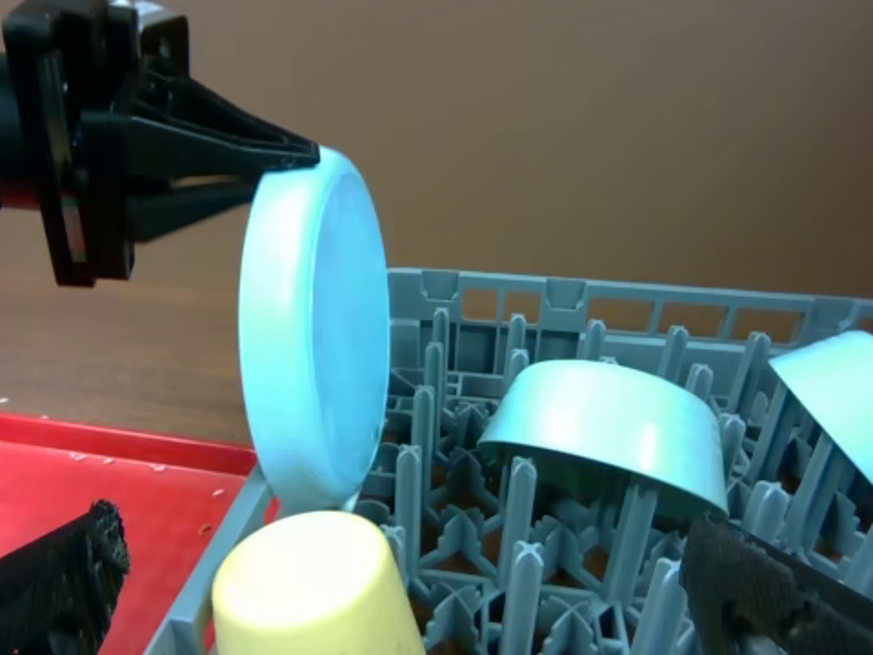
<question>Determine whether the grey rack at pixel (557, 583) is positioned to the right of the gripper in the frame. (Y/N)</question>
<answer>Y</answer>
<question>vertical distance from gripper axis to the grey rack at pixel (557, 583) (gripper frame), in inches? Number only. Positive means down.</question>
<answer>7.1</answer>
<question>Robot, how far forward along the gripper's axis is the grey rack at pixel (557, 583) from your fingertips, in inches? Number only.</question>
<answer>6.0</answer>
